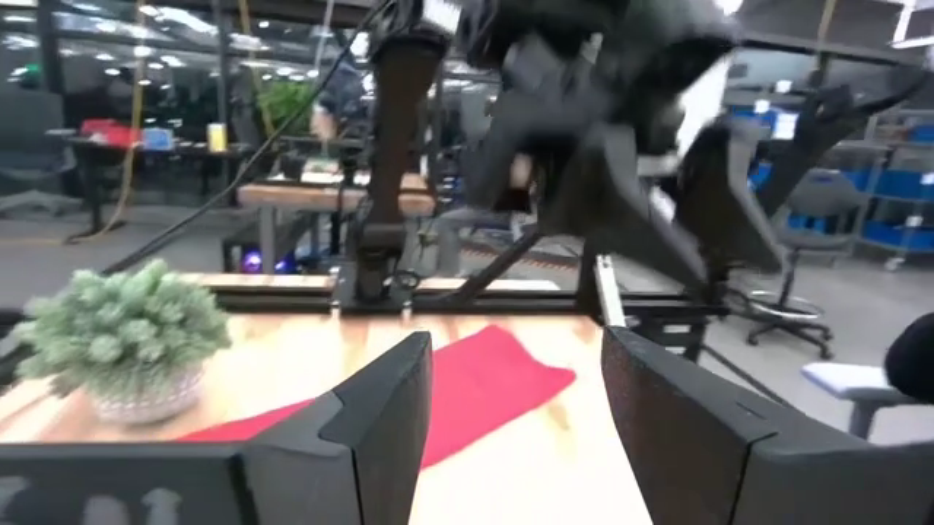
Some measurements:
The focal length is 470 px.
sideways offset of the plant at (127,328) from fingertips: 30 cm left
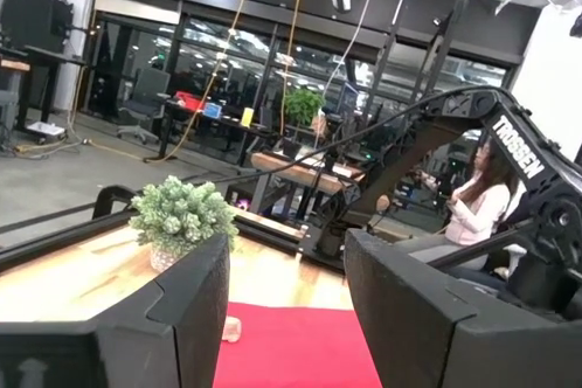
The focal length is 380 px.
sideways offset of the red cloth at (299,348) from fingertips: 5 cm right
